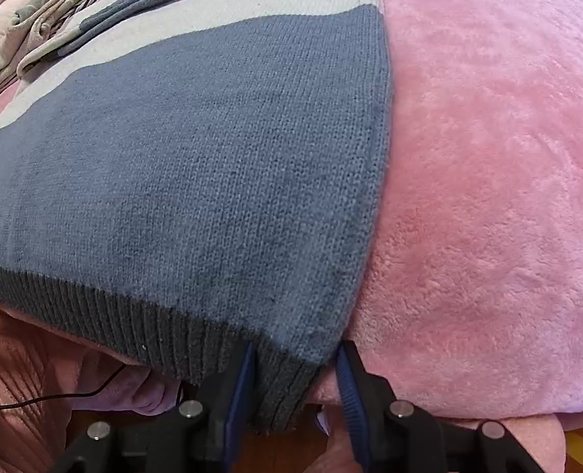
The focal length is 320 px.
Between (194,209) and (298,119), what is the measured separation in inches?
2.00

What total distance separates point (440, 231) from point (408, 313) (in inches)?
1.17

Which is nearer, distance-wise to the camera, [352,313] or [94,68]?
[352,313]

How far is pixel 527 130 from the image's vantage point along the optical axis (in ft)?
0.315

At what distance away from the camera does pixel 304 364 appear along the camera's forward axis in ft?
0.309

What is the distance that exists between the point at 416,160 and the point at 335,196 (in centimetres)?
3.3

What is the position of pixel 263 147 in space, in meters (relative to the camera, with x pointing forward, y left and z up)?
(0.111, 0.010, 0.033)

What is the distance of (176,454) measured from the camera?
2.05 inches

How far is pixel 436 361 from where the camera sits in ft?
0.313

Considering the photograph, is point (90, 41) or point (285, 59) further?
point (90, 41)

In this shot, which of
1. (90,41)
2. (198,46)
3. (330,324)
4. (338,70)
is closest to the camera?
(330,324)

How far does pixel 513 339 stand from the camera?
86 millimetres

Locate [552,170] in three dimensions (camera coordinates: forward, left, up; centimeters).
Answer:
(8.8, -10.0, 2.9)

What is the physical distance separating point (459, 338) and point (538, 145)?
0.274ft

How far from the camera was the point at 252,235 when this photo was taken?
10.5 centimetres

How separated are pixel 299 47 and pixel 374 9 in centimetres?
5.1

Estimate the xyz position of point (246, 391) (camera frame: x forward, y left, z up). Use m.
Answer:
(0.085, 0.014, -0.046)

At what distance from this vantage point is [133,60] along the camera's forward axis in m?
0.165

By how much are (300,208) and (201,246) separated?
37 mm

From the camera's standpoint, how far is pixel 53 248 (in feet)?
0.405

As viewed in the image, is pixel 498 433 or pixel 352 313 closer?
pixel 498 433

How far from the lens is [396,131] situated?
0.107 m

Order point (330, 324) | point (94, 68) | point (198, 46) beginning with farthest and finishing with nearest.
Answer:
point (94, 68), point (198, 46), point (330, 324)
